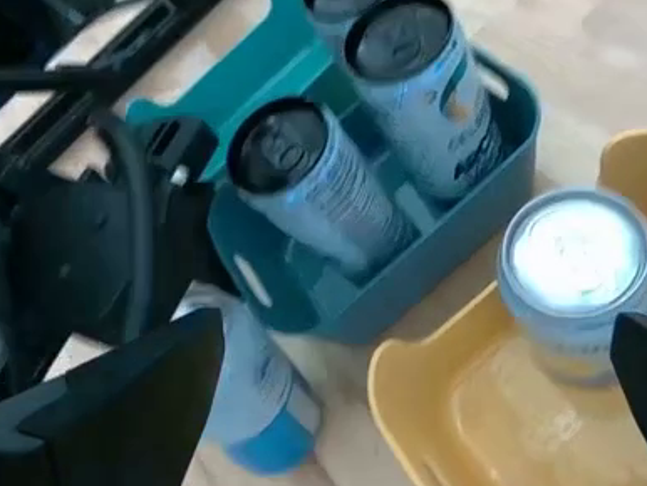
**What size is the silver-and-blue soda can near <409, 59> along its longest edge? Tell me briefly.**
At its longest, the silver-and-blue soda can near <409, 59> measures roughly 11.2 centimetres.

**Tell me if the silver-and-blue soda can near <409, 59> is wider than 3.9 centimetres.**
yep

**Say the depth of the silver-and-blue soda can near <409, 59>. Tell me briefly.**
The distance between the lens and the silver-and-blue soda can near <409, 59> is 24.4 centimetres.

